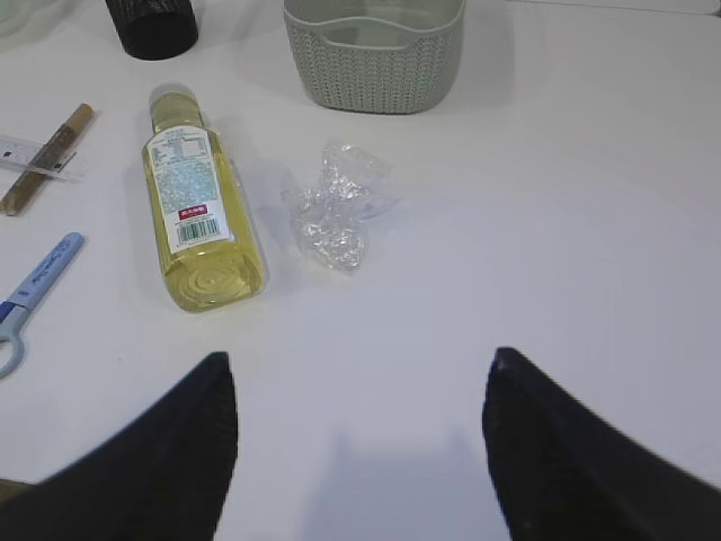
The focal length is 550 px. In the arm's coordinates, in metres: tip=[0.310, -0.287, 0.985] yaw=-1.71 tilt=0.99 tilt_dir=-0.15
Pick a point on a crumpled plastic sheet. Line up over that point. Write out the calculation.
Crumpled plastic sheet: at (335, 207)
Where the gripper would land: (347, 509)
Error right in the image ≈ -0.008 m
Error up in the image ≈ 0.219 m
Image right, in the arm's axes = (cos(yaw), sin(yaw)) = (cos(-1.71), sin(-1.71)) = (-0.139, -0.990)
Image up, in the arm's axes = (-sin(yaw), cos(yaw)) = (0.990, -0.139)
Move = error right · image right + error up · image up = -0.008 · (-0.139, -0.990) + 0.219 · (0.990, -0.139) = (0.218, -0.023) m
Target = tip + move = (0.310, -0.287) + (0.218, -0.023) = (0.528, -0.310) m
Distance to move = √(0.218² + (-0.023)²) = 0.219 m
Already lined up (within 0.02 m)? 0.219 ≥ 0.02, so no
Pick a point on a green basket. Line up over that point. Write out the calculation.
Green basket: at (374, 51)
Where the gripper would land: (347, 509)
Error right in the image ≈ 0.024 m
Error up in the image ≈ 0.328 m
Image right, in the arm's axes = (cos(yaw), sin(yaw)) = (cos(-1.71), sin(-1.71)) = (-0.139, -0.990)
Image up, in the arm's axes = (-sin(yaw), cos(yaw)) = (0.990, -0.139)
Move = error right · image right + error up · image up = 0.024 · (-0.139, -0.990) + 0.328 · (0.990, -0.139) = (0.321, -0.069) m
Target = tip + move = (0.310, -0.287) + (0.321, -0.069) = (0.631, -0.356) m
Distance to move = √(0.321² + (-0.069)²) = 0.328 m
Already lined up (within 0.02 m)? 0.328 ≥ 0.02, so no
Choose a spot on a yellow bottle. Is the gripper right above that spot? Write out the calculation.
Yellow bottle: at (204, 207)
Where the gripper would land: (347, 509)
Error right in the image ≈ -0.092 m
Error up in the image ≈ 0.175 m
Image right, in the arm's axes = (cos(yaw), sin(yaw)) = (cos(-1.71), sin(-1.71)) = (-0.139, -0.990)
Image up, in the arm's axes = (-sin(yaw), cos(yaw)) = (0.990, -0.139)
Move = error right · image right + error up · image up = -0.092 · (-0.139, -0.990) + 0.175 · (0.990, -0.139) = (0.186, 0.067) m
Target = tip + move = (0.310, -0.287) + (0.186, 0.067) = (0.496, -0.220) m
Distance to move = √(0.186² + 0.067²) = 0.198 m
Lined up (within 0.02 m)? 0.198 ≥ 0.02, so no
